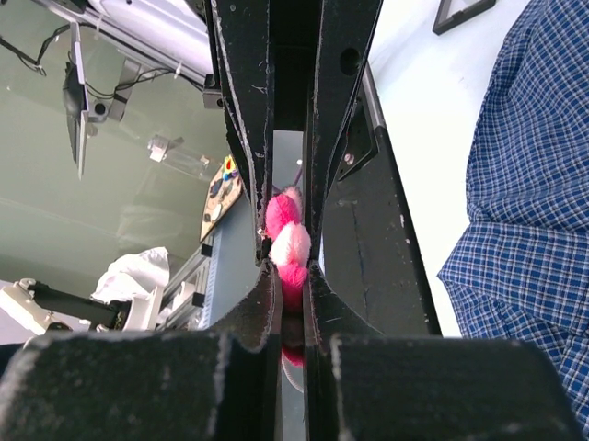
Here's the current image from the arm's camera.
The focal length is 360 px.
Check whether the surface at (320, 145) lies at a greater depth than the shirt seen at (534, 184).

nope

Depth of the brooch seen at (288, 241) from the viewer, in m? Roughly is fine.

About 0.12 m.

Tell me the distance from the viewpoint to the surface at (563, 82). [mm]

Approximately 247 mm.

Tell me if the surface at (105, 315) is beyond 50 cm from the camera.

yep

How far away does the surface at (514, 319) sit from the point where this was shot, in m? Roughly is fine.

Around 0.23 m.

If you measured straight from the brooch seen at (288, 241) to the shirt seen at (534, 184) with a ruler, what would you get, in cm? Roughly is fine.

It comes to 21 cm.

